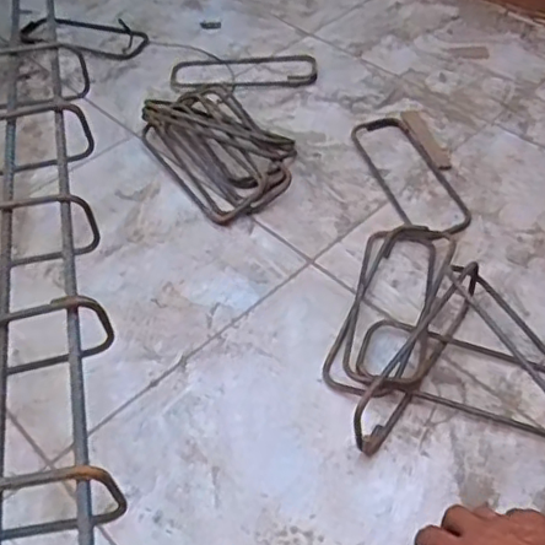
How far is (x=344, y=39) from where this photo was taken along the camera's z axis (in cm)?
125.5

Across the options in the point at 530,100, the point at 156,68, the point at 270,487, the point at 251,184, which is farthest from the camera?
the point at 156,68

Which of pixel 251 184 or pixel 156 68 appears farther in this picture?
pixel 156 68

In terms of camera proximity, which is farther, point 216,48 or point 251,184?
point 216,48

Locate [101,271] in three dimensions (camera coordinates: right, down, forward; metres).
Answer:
(-0.225, -0.001, 0.926)

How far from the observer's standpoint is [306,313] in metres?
0.861

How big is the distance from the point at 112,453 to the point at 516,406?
44.1 centimetres

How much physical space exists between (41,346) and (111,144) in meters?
0.363

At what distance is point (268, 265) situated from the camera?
3.024 feet

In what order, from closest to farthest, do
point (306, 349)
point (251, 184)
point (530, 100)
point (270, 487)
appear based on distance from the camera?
point (270, 487), point (306, 349), point (251, 184), point (530, 100)

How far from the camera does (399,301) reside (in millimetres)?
868

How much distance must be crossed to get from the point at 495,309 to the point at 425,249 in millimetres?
131

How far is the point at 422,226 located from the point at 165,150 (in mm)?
409

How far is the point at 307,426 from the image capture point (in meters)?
0.773

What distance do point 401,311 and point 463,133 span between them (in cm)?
35.3

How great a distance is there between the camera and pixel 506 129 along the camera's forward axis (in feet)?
3.474

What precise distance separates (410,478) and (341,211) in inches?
15.45

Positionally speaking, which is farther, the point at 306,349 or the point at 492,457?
the point at 306,349

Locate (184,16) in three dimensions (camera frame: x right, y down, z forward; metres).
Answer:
(-0.163, -0.476, 1.296)

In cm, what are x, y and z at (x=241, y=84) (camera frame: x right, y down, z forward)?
(-5.2, -31.3, 116.0)

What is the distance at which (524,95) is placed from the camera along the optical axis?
1.107m

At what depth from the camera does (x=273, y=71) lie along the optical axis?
1.181 m

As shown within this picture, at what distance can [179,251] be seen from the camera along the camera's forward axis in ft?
3.096
